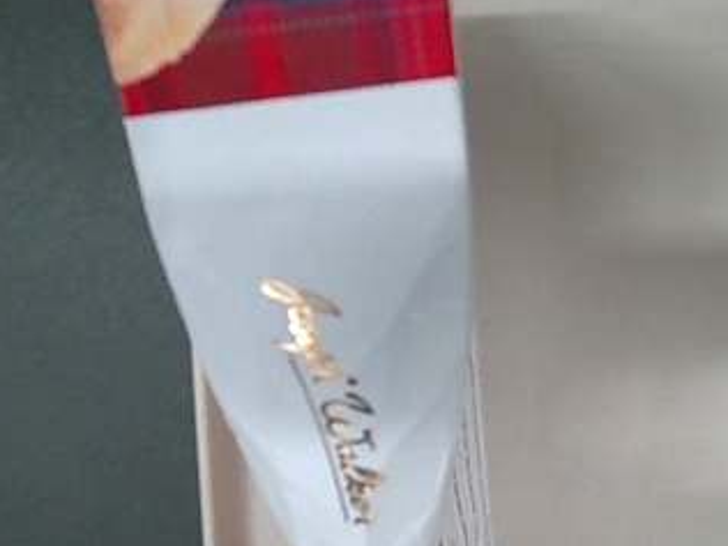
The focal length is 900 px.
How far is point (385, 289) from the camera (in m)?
0.117
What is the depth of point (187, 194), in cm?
11.2
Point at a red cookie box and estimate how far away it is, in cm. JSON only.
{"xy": [302, 259], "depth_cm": 11.4}
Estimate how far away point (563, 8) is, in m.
0.221
